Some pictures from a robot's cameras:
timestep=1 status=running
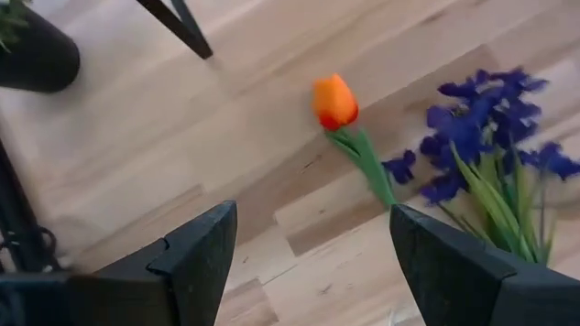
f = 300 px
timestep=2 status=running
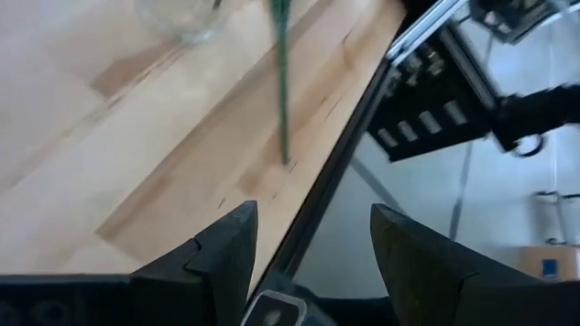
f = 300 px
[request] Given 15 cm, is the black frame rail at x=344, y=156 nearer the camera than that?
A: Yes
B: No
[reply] B
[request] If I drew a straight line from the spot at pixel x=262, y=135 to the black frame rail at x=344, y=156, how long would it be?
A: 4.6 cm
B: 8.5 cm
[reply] B
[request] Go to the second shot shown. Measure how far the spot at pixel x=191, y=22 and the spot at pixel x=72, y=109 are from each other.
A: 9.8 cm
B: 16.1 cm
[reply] A
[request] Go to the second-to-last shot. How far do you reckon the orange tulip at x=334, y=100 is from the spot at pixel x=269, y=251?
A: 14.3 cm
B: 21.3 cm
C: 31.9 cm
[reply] A
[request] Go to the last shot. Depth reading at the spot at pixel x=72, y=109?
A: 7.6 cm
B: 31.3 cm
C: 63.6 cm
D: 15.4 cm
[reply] D
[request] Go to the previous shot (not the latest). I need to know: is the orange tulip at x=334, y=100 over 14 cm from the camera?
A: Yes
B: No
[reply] A
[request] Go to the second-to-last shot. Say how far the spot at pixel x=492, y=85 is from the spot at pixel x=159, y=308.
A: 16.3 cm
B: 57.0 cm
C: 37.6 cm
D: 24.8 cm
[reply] D
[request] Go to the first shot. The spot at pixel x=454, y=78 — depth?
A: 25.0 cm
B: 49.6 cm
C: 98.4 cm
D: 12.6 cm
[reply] A
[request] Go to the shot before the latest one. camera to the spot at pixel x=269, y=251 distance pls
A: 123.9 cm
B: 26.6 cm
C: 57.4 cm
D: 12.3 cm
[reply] B
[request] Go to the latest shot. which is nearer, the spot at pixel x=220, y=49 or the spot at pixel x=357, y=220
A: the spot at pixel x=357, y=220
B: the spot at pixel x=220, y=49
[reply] B
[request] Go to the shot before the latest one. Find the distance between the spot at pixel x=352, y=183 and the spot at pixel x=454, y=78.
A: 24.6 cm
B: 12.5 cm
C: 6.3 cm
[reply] B
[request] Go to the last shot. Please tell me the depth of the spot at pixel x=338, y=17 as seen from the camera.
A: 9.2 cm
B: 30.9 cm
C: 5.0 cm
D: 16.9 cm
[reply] B
